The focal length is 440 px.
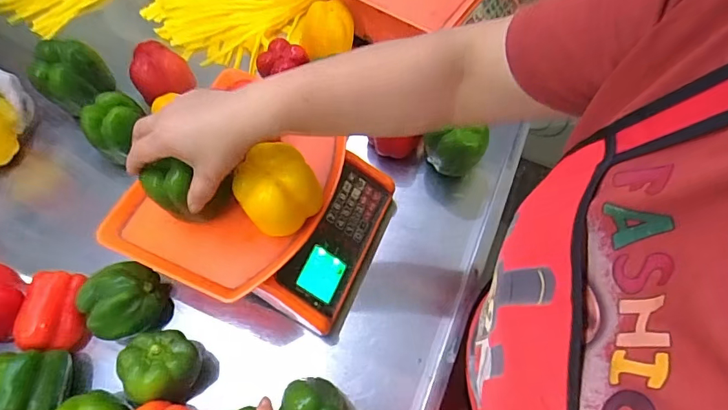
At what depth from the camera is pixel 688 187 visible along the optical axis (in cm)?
22.3

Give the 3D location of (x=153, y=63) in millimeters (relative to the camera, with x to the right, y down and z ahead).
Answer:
(-316, -212, 657)

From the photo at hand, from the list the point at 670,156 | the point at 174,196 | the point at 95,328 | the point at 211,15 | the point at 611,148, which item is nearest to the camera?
the point at 670,156

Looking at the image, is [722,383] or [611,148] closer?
[722,383]

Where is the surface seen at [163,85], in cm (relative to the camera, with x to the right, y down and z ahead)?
(-30.9, -18.5, 67.5)

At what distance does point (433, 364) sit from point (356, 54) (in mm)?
384

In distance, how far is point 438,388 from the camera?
54.4 cm

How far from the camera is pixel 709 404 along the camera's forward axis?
188 mm

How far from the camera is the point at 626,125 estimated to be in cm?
27.1

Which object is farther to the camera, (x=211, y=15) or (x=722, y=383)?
(x=211, y=15)

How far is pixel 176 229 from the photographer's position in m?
0.51

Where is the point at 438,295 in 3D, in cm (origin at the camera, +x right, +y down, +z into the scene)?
(15.0, 18.2, 88.1)

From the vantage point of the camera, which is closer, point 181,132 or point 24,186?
point 181,132

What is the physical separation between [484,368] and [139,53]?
0.64 meters

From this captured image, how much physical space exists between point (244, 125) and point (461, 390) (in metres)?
0.41

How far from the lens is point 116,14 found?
0.86 m

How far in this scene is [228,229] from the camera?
1.669ft

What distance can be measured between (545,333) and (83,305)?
51.4cm

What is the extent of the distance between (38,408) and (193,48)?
23.57 inches

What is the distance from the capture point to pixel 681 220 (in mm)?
229

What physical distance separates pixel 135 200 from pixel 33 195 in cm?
35.3

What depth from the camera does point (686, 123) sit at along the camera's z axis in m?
0.24

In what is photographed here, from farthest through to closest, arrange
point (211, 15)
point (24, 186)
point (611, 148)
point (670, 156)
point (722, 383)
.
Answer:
point (211, 15), point (24, 186), point (611, 148), point (670, 156), point (722, 383)
